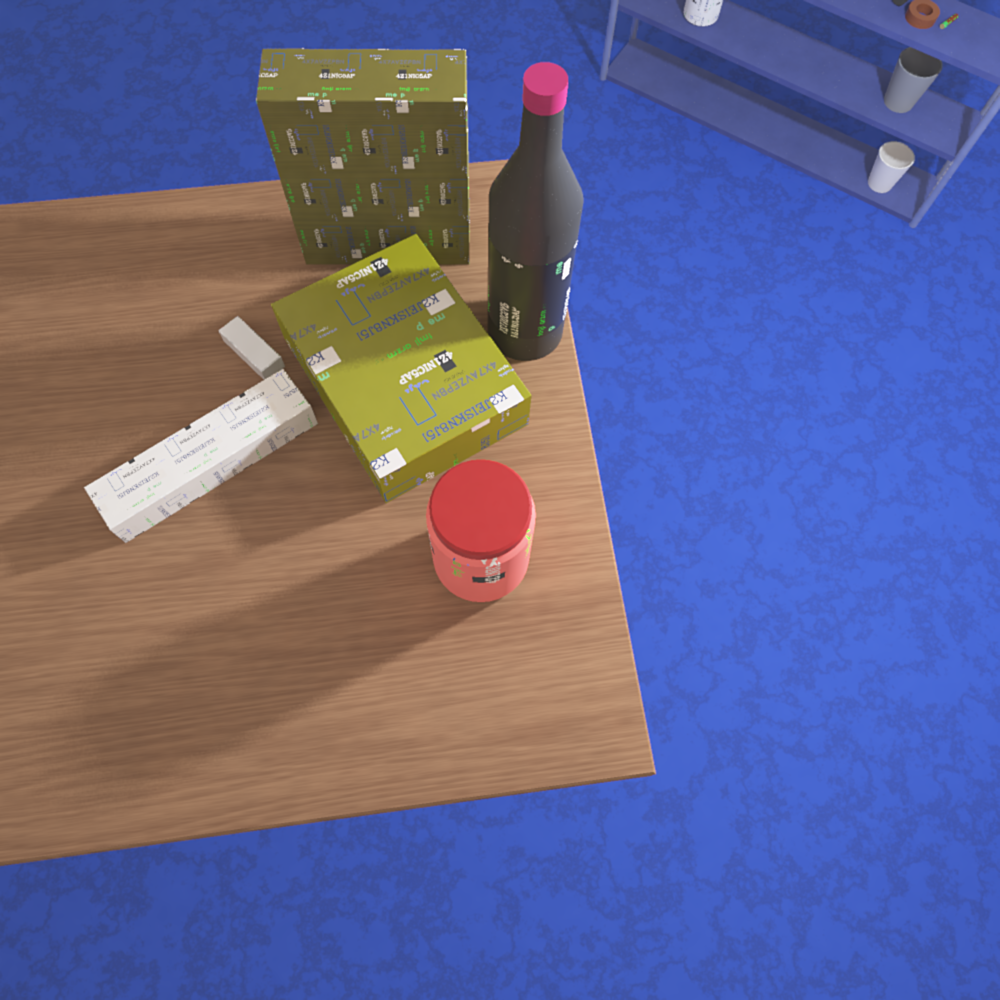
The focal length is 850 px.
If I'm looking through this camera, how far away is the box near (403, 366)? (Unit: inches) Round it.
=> 30 in.
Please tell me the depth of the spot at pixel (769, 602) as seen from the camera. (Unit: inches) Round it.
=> 64 in.
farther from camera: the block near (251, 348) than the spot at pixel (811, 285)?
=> No.
